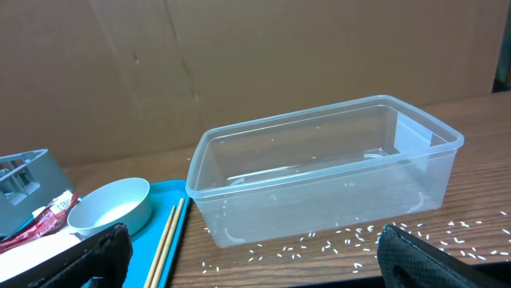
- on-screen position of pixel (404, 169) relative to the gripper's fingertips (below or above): above
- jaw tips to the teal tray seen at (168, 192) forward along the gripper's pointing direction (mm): 324
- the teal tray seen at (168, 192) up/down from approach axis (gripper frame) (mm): down: 210
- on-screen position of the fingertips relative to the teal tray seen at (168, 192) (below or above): below
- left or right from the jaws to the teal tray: left
